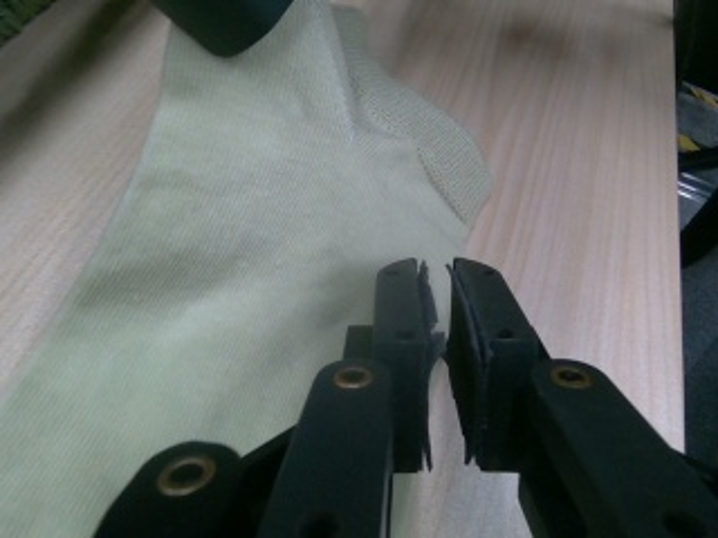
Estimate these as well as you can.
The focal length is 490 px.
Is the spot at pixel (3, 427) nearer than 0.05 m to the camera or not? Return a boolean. false
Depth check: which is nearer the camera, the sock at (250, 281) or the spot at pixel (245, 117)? the sock at (250, 281)
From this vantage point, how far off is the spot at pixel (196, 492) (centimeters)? 4.2 cm
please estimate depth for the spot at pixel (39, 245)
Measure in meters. 0.110 m
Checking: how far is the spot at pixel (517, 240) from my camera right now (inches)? 5.4 in
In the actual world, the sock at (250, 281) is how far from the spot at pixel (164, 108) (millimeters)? 60 mm
